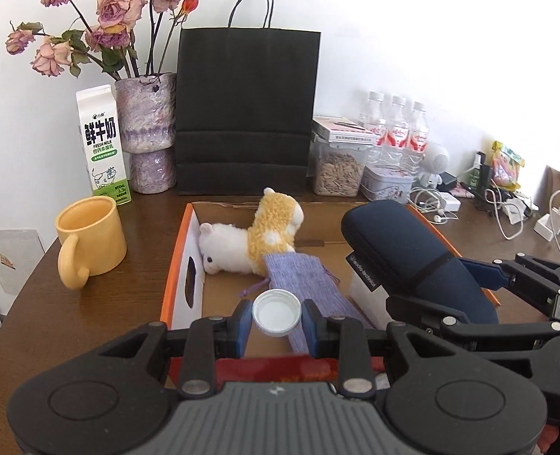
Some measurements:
the surface at (93, 257) depth (inches): 12
closer one (the surface at (308, 404), the surface at (107, 297)): surface at (308, 404)
which nearer the surface at (167, 248) vs the surface at (222, 25): surface at (167, 248)
the surface at (284, 19) z-depth (inches): 18
Euclidean the surface at (93, 257)–the surface at (284, 19) (inches): 22
